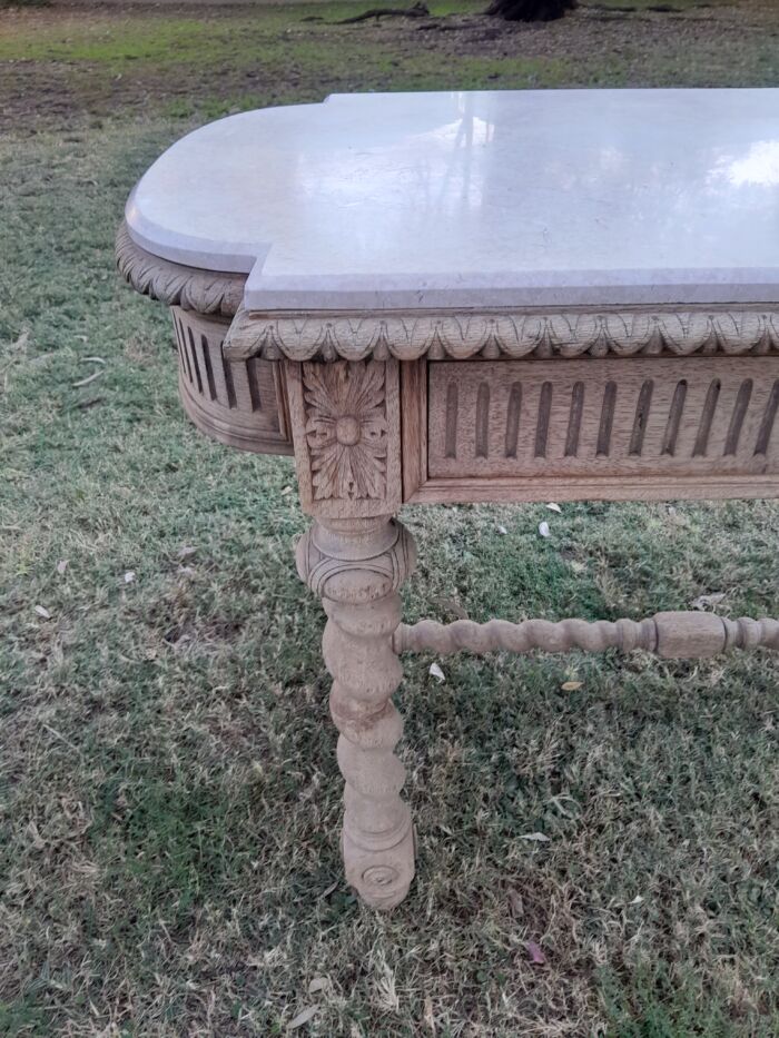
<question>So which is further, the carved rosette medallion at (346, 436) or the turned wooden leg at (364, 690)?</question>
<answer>turned wooden leg</answer>
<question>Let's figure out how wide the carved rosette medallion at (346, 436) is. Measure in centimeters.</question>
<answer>10.6</answer>
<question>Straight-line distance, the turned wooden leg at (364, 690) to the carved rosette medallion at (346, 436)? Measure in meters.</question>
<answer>0.346</answer>
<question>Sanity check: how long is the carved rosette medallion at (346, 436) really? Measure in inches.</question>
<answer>6.2</answer>
